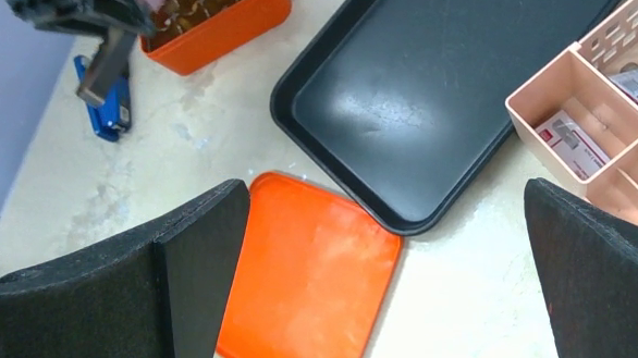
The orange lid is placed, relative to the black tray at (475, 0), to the left in this shot.
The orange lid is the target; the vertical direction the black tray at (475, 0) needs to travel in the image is down.
